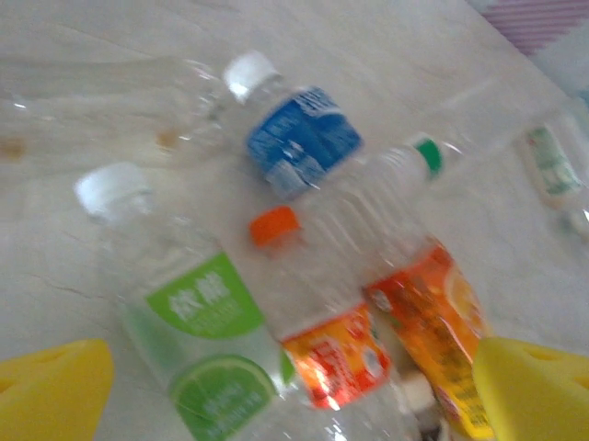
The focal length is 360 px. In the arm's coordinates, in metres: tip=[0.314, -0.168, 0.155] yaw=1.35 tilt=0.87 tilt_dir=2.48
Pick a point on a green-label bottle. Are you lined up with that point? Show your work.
Green-label bottle: pixel (207, 332)
Spot straight below the gripper: (210, 350)
Error right in the picture ≈ -0.002 m
Error up in the picture ≈ 0.008 m
Picture right, in the arm's axes = (cos(yaw), sin(yaw)) = (cos(1.35), sin(1.35)) = (0.219, 0.976)
Picture up, in the arm's axes = (-sin(yaw), cos(yaw)) = (-0.976, 0.219)
Move = error right * picture right + error up * picture up = -0.002 * (0.219, 0.976) + 0.008 * (-0.976, 0.219) = (-0.008, 0.000) m
Goal = tip + move = (0.314, -0.168) + (-0.008, 0.000) = (0.306, -0.168) m
Distance to move = sqrt((-0.008)^2 + 0.000^2) = 0.008 m
Lined up (within 0.02 m)? 0.008 < 0.02, so yes
